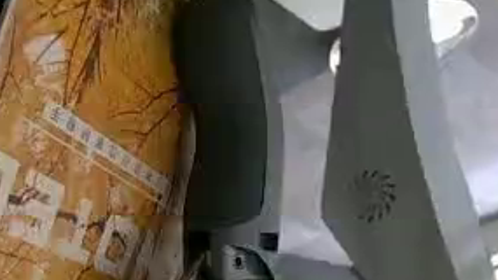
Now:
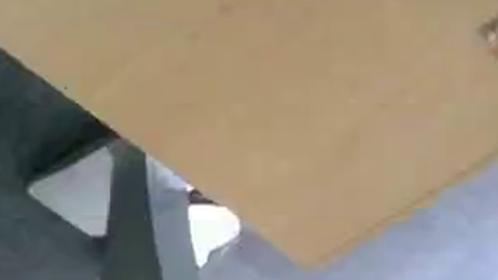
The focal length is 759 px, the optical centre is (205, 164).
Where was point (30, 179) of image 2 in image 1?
out of view
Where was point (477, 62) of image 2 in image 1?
out of view
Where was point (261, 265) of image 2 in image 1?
[494, 59]
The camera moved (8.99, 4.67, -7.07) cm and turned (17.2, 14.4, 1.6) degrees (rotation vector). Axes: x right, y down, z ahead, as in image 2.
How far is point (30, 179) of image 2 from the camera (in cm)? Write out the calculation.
In image 1: out of view, so can't triangulate
Depth ≈ 162.6 cm
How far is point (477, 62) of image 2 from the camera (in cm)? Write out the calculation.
In image 1: out of view, so can't triangulate
Depth ≈ 49.0 cm
